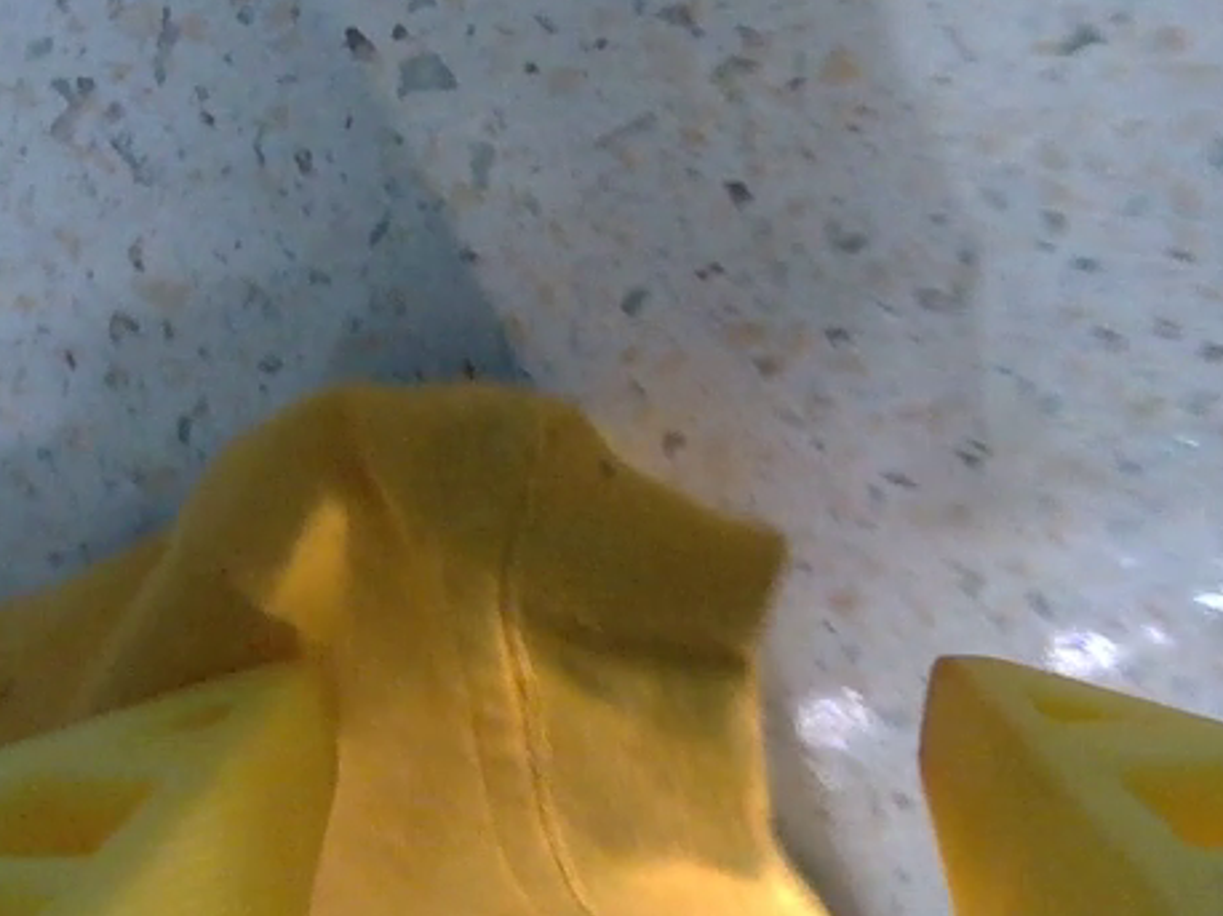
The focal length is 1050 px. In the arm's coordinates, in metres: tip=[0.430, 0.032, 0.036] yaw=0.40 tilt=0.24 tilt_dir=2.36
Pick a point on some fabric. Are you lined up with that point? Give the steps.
Fabric: pixel (527, 620)
Spot straight below the gripper: (625, 709)
Error right in the image ≈ -0.008 m
Error up in the image ≈ 0.009 m
Image right, in the arm's axes = (cos(yaw), sin(yaw)) = (cos(0.40), sin(0.40)) = (0.921, 0.389)
Image up, in the arm's axes = (-sin(yaw), cos(yaw)) = (-0.389, 0.921)
Move = error right × image right + error up × image up = -0.008 × (0.921, 0.389) + 0.009 × (-0.389, 0.921) = (-0.011, 0.005) m
Target = tip + move = (0.430, 0.032) + (-0.011, 0.005) = (0.419, 0.037) m
Length of the move = √((-0.011)² + 0.005²) = 0.012 m
Lined up (within 0.02 m)? 0.012 < 0.02, so yes
